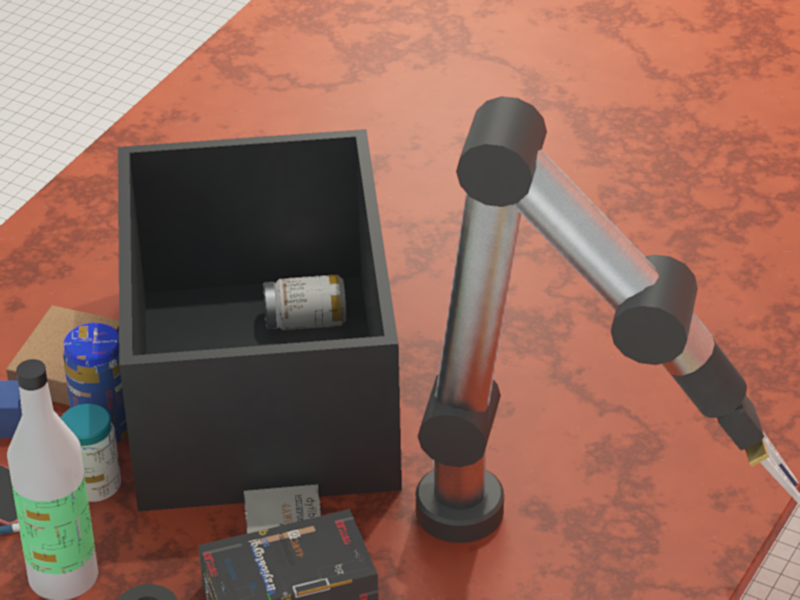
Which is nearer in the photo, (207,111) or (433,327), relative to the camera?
(433,327)

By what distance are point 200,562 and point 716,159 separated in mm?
1003

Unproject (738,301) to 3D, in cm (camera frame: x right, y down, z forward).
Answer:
(42.0, 0.2, 292.0)

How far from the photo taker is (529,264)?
2.98m

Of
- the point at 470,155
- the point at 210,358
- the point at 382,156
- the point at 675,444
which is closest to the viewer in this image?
the point at 470,155

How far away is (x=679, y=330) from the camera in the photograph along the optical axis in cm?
229.3

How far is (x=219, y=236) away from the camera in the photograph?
2905 millimetres

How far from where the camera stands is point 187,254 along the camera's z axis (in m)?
2.92

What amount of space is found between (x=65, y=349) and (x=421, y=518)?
1.465ft

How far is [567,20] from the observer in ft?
11.21

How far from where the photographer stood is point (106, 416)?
2.63 meters

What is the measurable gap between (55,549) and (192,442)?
19.8cm

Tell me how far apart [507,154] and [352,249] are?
27.64 inches

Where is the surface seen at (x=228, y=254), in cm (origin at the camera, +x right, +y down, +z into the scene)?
(-21.3, -5.7, 292.4)

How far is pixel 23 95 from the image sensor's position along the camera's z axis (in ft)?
15.72

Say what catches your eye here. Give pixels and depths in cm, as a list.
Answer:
- bottle [50, 494]: 245.2 cm

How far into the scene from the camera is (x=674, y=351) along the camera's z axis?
7.583 ft

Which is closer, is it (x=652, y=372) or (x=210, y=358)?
(x=210, y=358)
